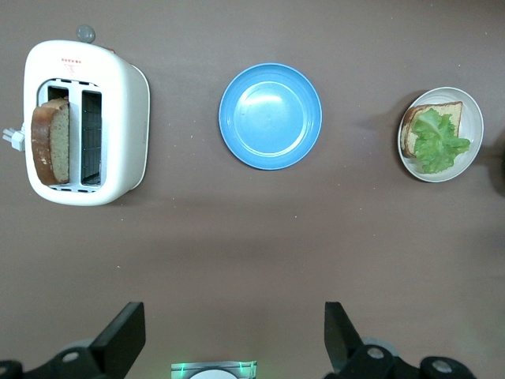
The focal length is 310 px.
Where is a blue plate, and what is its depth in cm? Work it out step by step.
Position in the image: (271, 114)
Edges: (270, 63), (270, 169)
Size in the image = 169 − 63 = 106 px
Actual size ≈ 19.8 cm
Distance from the camera = focal length × actual size / size in the image = 310 × 19.8 / 106 = 57.9 cm
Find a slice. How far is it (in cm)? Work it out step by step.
Position in the image: (50, 120)
Edges: (50, 100), (50, 185)
Size in the image = 185 − 100 = 85 px
Actual size ≈ 10.5 cm
Distance from the camera = focal length × actual size / size in the image = 310 × 10.5 / 85 = 38.3 cm
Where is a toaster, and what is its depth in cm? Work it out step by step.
Position in the image: (106, 90)
Edges: (86, 43), (86, 205)
Size in the image = 205 − 43 = 162 px
Actual size ≈ 21.7 cm
Distance from the camera = focal length × actual size / size in the image = 310 × 21.7 / 162 = 41.5 cm
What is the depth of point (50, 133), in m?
0.360
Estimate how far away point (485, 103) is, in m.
0.666
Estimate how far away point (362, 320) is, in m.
0.737
